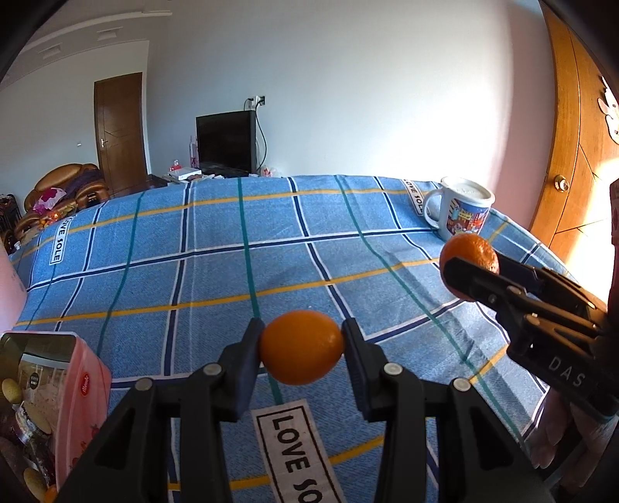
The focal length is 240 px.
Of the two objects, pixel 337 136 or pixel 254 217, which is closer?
pixel 254 217

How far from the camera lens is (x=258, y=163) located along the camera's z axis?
5.170 feet

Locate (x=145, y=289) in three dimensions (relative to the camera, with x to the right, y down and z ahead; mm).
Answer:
(-169, 27, 213)

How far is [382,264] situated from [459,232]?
0.174 m

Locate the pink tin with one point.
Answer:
[83,391]

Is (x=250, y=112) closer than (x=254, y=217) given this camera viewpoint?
No

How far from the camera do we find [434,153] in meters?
0.874

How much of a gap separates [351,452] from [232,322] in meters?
0.138

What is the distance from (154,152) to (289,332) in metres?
4.160

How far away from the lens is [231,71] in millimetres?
1352

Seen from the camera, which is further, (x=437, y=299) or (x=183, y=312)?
(x=437, y=299)

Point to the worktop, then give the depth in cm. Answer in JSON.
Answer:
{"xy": [217, 279], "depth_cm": 23.4}

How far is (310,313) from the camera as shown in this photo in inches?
4.23

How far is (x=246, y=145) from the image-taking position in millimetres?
1374

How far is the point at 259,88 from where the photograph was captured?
129.6 cm

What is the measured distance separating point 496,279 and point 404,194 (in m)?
0.333

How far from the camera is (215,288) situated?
0.224 m

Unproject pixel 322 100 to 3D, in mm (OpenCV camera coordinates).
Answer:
(112, -917, 1092)

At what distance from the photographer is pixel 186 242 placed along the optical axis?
266 mm
